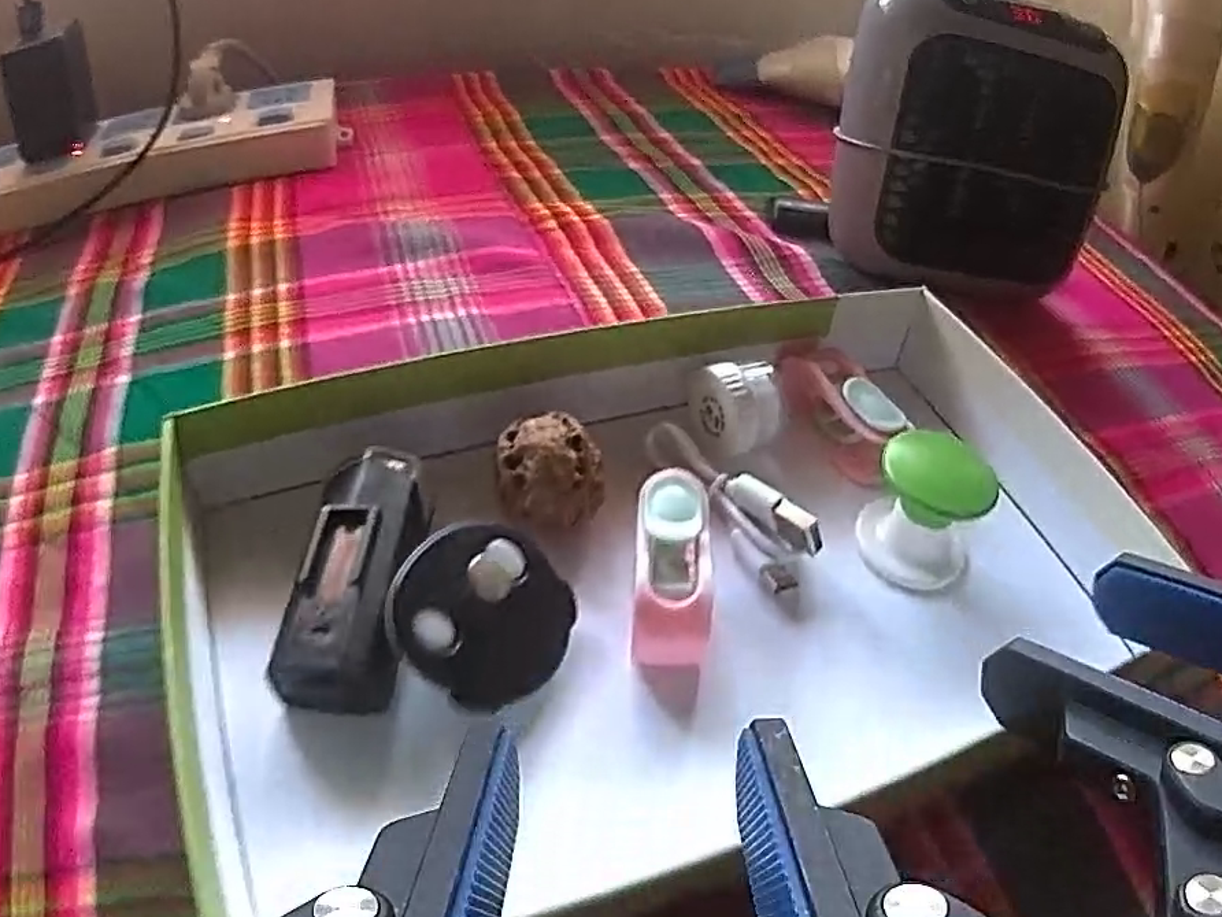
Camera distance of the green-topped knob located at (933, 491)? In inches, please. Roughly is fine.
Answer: It's roughly 8 in from the lens.
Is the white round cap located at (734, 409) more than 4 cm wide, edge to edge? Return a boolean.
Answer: false
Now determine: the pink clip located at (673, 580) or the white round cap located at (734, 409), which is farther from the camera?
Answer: the white round cap
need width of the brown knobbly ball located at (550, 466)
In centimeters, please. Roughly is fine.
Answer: That'd be about 3 cm.
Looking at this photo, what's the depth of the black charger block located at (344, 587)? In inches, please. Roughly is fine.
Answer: Roughly 7 in.
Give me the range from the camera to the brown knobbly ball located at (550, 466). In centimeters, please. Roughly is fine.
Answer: Maybe 21 cm.
